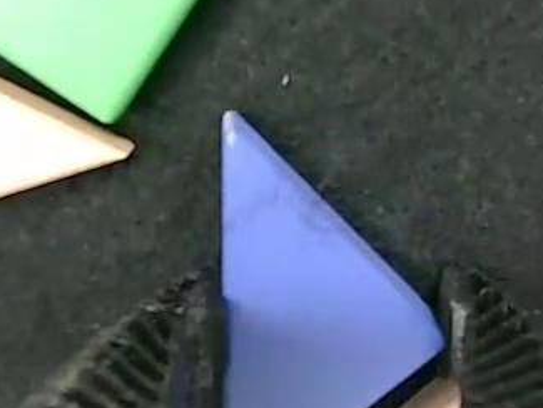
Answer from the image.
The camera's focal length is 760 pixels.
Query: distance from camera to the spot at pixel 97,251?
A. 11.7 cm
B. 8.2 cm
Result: A
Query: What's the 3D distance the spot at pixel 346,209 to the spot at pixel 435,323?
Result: 2.2 cm.
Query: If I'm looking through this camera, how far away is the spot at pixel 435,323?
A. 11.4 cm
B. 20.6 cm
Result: A
